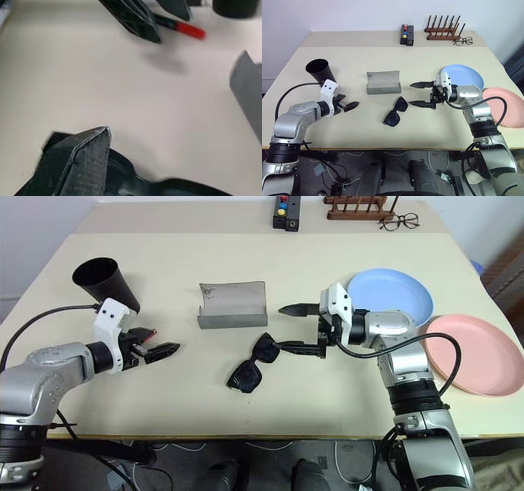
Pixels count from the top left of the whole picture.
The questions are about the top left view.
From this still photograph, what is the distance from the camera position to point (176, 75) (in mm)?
303

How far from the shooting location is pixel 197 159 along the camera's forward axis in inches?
8.72

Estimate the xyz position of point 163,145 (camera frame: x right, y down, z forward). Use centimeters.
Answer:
(2.3, 3.4, 23.3)

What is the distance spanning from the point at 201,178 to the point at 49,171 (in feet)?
0.511

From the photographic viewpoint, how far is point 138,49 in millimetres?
340

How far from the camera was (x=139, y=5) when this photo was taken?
30.3cm

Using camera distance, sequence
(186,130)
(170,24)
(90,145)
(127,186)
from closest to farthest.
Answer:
(90,145)
(127,186)
(186,130)
(170,24)

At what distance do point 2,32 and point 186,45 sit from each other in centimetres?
19.3

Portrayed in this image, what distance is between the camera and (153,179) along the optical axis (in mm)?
210

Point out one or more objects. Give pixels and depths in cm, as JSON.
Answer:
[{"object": "marker", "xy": [184, 27], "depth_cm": 36.9}]

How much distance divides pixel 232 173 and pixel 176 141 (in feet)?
0.150

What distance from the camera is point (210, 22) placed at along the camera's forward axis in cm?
39.7

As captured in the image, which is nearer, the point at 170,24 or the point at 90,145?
the point at 90,145

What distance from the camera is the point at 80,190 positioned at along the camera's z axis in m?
0.076

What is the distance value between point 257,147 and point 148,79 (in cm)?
11.5

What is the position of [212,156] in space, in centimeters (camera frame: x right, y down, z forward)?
(5.7, 4.0, 22.4)

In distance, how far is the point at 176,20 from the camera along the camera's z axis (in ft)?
1.300

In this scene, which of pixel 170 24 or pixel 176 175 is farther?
pixel 170 24
